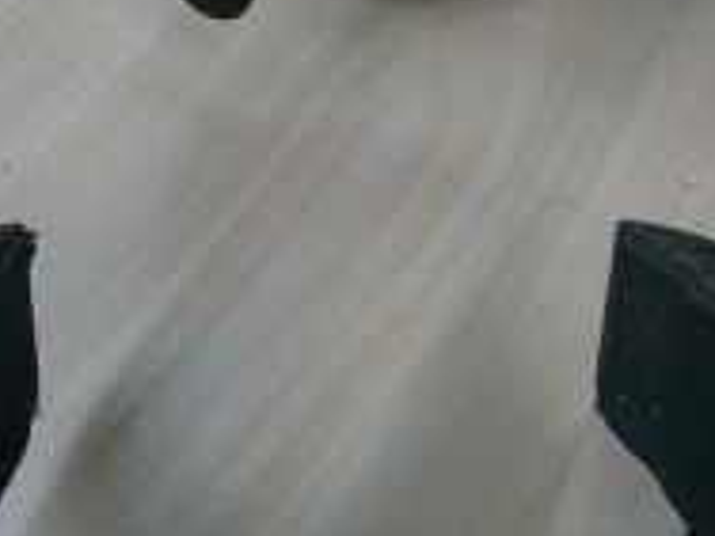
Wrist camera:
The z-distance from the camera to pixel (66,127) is 138 mm.
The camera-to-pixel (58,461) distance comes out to 115 mm.
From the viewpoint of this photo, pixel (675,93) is 147 mm away.
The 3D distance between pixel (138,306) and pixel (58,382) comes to 16 mm.
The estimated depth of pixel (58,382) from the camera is 119 mm.
